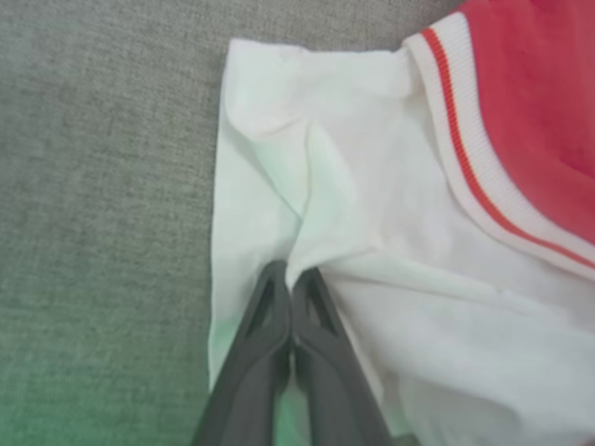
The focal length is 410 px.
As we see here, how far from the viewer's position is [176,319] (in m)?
0.087

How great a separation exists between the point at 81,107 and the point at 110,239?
0.097 ft

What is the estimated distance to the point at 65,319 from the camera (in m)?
0.080

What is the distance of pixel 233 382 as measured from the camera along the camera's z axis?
0.065 metres

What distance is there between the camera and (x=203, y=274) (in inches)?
3.52

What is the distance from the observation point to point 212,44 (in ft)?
0.324

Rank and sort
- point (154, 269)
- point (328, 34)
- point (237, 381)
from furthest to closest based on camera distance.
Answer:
point (328, 34) > point (154, 269) > point (237, 381)

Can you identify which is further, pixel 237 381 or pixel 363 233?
pixel 363 233

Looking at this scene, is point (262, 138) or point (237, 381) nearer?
point (237, 381)

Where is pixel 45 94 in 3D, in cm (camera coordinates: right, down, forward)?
(-5.4, -2.7, 8.5)

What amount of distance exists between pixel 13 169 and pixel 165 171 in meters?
0.030

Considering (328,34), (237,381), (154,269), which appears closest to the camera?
(237,381)

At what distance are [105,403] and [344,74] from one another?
3.67 inches

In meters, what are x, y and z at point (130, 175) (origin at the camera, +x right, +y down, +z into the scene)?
(-0.036, -0.010, 0.088)

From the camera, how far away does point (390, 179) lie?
0.106 m

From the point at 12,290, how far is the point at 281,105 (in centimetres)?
7.0

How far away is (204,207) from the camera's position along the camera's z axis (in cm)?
9.1

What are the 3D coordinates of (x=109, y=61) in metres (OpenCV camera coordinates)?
(-0.042, -0.036, 0.090)

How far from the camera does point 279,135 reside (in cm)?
9.6

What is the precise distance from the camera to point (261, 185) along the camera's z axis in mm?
96

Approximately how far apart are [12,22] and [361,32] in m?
0.086

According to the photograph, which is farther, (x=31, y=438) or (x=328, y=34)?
(x=328, y=34)
